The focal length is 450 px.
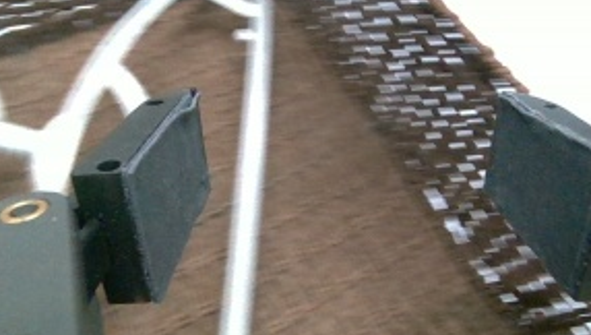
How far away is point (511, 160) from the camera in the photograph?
10.1cm

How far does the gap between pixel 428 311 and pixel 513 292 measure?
1.88 inches

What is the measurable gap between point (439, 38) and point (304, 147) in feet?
0.37

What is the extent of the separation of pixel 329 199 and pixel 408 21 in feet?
0.37

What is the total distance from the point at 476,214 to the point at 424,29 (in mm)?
104

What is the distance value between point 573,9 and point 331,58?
0.25m

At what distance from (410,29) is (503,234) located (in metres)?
0.12

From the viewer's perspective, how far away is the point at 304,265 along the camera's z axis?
255 mm

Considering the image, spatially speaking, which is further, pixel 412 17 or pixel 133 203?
pixel 412 17

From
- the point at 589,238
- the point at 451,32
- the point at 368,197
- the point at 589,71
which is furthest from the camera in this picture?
the point at 589,71

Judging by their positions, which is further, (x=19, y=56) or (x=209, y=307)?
(x=19, y=56)

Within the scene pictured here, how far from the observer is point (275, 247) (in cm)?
25.9

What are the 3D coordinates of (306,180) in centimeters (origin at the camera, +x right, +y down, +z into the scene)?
(0.8, 0.8, 28.2)

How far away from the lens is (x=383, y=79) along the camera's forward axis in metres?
0.28

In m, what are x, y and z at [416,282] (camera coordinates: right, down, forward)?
(0.070, 0.066, 0.255)

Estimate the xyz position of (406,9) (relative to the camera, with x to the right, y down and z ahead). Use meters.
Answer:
(0.059, -0.083, 0.232)

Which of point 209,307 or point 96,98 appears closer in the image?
point 209,307

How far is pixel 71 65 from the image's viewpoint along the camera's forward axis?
0.31 metres

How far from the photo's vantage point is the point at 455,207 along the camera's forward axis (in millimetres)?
260

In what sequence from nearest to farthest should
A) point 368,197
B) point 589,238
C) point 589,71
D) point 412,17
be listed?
point 589,238
point 412,17
point 368,197
point 589,71

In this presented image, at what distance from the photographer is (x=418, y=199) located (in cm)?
28.0

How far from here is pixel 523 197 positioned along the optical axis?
0.10m

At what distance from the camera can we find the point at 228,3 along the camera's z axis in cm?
34.9
